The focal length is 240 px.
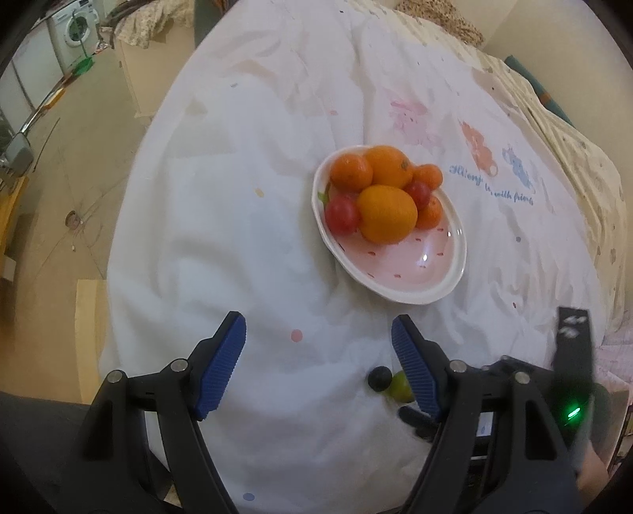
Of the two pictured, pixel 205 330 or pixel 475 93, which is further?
pixel 475 93

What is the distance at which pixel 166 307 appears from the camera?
0.163 m

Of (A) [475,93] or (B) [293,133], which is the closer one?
(B) [293,133]

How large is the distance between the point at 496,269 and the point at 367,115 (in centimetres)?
29.6

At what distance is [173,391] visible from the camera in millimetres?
59

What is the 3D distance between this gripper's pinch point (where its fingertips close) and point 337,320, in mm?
85

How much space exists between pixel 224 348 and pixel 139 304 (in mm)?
138

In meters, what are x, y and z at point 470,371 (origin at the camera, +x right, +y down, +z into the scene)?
(0.054, 0.042, 0.067)

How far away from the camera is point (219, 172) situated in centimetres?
20.7

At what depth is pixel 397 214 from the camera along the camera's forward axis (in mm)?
213

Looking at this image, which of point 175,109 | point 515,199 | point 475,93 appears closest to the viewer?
point 175,109

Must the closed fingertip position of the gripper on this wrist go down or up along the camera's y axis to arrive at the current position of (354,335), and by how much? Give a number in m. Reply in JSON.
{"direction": "down", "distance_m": 0.039}

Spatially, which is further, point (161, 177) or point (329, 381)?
point (161, 177)

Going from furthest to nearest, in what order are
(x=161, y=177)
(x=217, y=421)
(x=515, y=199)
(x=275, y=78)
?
1. (x=515, y=199)
2. (x=275, y=78)
3. (x=161, y=177)
4. (x=217, y=421)

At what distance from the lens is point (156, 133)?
0.223 meters

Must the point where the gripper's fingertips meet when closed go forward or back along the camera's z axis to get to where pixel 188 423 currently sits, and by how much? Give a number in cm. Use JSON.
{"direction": "back", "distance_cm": 8.2}

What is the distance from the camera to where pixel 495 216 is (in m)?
0.322

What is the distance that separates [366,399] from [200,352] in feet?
0.542

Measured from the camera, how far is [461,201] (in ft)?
1.004

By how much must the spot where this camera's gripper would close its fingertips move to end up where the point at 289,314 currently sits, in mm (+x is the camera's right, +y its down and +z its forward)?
(-23, 14, 62)

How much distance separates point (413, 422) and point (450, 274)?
0.164m

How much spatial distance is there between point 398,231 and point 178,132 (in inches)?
10.43

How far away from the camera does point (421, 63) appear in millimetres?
462

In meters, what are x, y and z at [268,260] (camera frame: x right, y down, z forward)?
(-0.041, 0.005, 0.199)

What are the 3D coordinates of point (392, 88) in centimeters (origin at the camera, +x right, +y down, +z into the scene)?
(14.2, -31.7, 37.3)

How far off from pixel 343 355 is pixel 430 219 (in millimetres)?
178

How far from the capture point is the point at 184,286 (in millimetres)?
170
